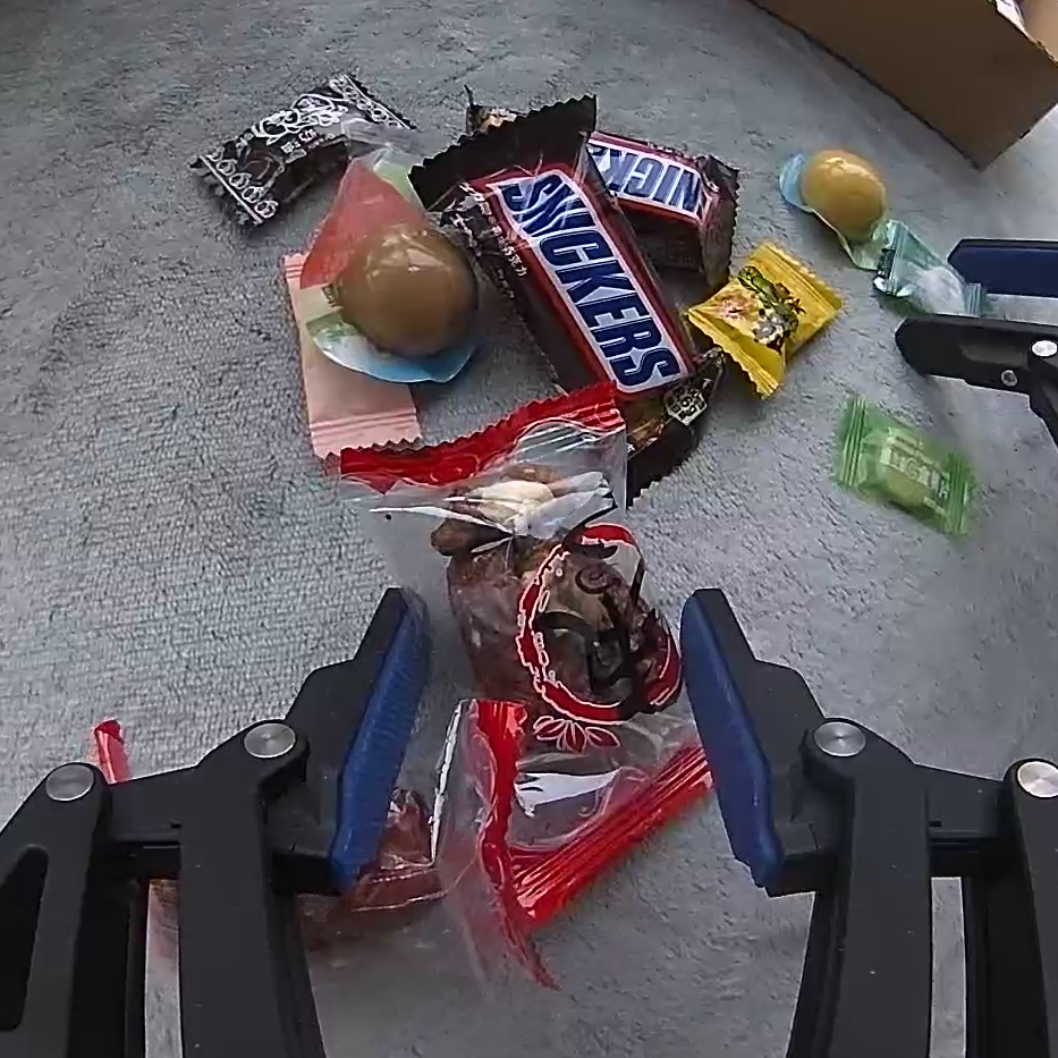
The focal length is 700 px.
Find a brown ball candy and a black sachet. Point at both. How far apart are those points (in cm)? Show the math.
Brown ball candy: pixel (403, 290), depth ≈ 12.9 cm
Black sachet: pixel (296, 146), depth ≈ 14.5 cm
Gap across the image ≈ 5.0 cm
Depth gap = 14.5 - 12.9 = 1.6 cm
Straight-line distance = √(gap across the image² + depth gap²) = √(5.0² + 1.6²) = 5.2 cm
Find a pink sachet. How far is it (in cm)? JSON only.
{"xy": [354, 377], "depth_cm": 13.6}
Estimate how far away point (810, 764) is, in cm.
7.2
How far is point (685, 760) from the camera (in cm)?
11.3
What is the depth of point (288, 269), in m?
0.14
